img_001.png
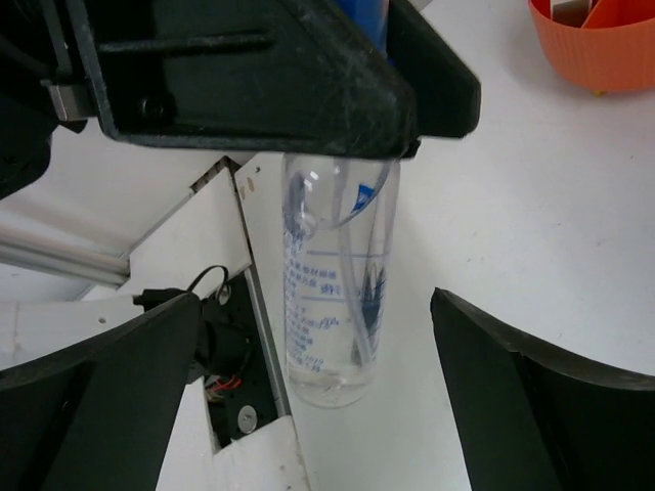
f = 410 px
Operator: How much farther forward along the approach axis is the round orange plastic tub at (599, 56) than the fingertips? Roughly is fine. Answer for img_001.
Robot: 21 centimeters in the pointing direction.
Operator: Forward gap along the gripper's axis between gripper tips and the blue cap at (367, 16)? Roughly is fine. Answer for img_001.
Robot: It's 2 centimeters.
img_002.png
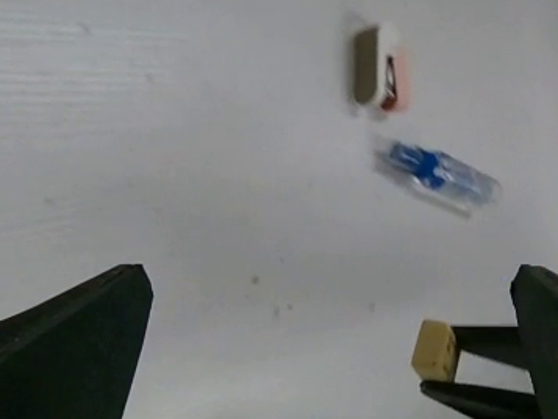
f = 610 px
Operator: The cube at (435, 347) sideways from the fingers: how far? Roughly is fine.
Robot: It comes to 4 centimeters right.
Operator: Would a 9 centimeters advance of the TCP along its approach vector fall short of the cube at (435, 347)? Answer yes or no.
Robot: no
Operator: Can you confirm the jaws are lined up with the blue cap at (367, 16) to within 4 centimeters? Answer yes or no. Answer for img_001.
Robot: no
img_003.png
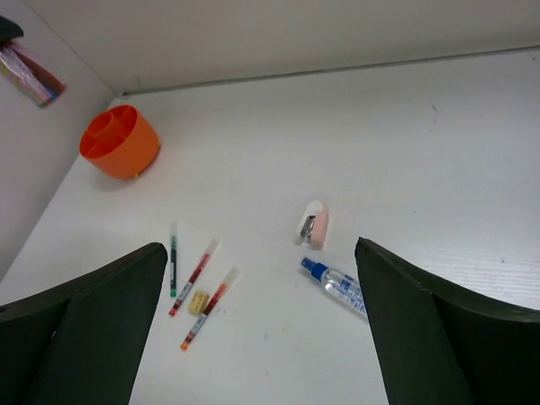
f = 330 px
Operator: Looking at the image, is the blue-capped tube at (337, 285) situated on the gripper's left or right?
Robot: Right, no doubt.
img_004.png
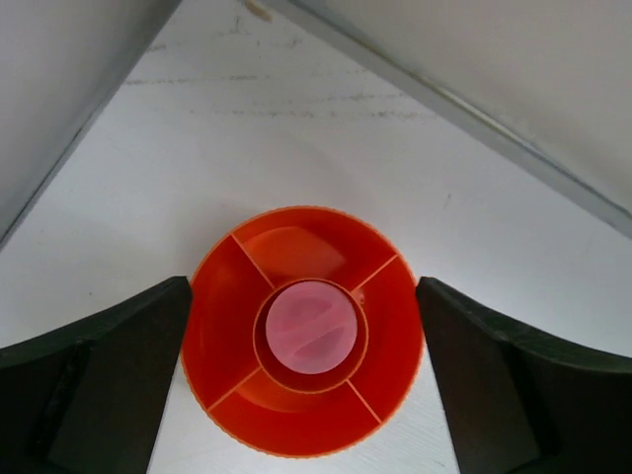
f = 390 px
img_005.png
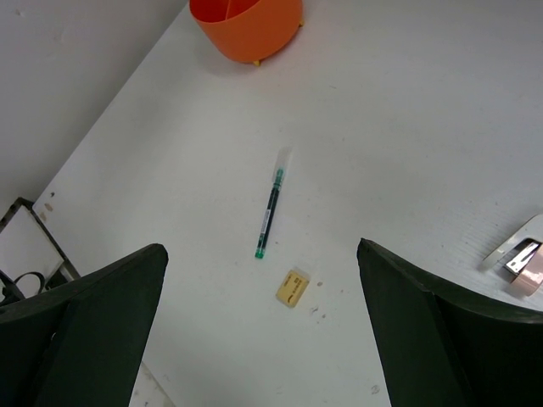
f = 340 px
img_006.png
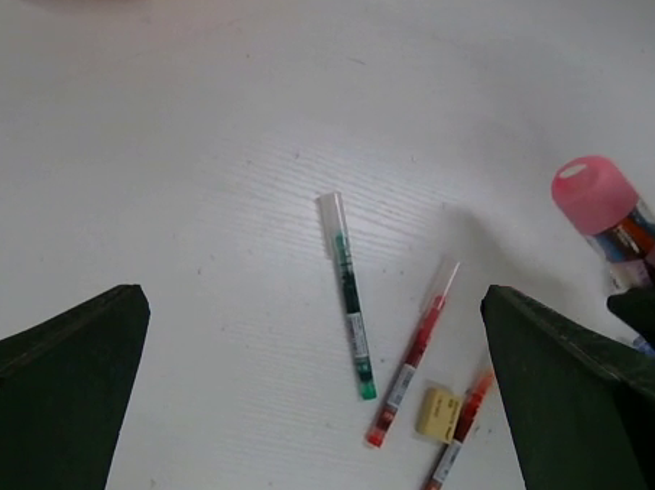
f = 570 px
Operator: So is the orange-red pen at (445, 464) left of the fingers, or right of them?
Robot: Right, as far as I can tell.
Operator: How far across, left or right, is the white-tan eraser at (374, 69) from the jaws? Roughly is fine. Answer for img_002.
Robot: Looks like 2 centimeters right.
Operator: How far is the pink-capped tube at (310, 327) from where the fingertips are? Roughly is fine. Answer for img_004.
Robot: Something like 5 centimeters.
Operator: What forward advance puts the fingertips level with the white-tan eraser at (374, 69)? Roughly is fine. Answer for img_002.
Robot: Close to 28 centimeters.
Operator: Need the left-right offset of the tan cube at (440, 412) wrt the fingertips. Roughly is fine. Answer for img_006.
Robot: For the tan cube at (440, 412): 8 centimeters right.
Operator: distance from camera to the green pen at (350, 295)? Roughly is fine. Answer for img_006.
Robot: 38 centimeters from the camera.
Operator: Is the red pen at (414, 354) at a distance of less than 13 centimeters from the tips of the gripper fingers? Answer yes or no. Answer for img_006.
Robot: no
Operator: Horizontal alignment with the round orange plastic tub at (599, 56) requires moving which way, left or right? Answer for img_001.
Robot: Right for the round orange plastic tub at (599, 56).
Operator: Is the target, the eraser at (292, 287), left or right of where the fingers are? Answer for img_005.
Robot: I'm going with right.
